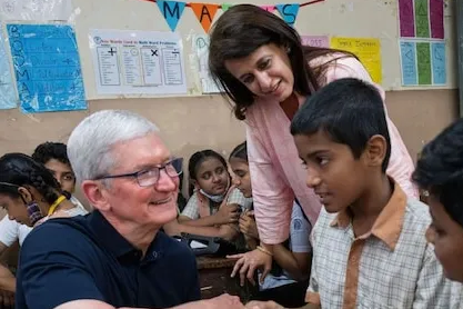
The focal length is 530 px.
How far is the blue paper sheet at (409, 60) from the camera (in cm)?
439.1
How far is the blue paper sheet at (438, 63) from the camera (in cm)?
459.4
